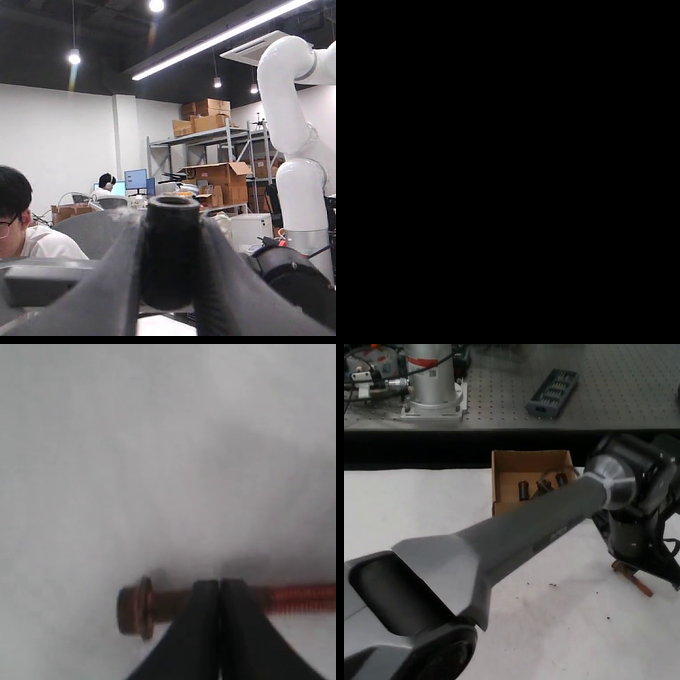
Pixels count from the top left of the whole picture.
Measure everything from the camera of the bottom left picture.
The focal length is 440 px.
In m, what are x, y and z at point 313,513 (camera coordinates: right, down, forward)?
(0.049, 0.001, 0.145)

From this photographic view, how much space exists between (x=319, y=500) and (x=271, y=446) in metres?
0.025

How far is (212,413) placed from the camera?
15.0 centimetres

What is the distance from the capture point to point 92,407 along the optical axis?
15.5 cm

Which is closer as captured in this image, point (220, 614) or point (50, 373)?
point (220, 614)

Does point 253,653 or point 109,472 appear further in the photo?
point 109,472

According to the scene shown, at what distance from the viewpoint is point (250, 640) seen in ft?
0.277

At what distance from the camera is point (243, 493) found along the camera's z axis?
0.485ft

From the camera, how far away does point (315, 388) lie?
145 millimetres

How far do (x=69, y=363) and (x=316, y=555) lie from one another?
0.355ft

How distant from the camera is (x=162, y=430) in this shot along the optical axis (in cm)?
15.2

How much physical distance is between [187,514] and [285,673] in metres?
0.083

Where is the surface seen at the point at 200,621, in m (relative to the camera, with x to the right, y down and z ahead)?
(0.007, 0.023, 0.093)

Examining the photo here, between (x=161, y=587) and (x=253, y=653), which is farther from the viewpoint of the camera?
(x=161, y=587)

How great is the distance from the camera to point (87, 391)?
155mm

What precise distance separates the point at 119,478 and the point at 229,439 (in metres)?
0.040

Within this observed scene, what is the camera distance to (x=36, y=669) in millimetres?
158
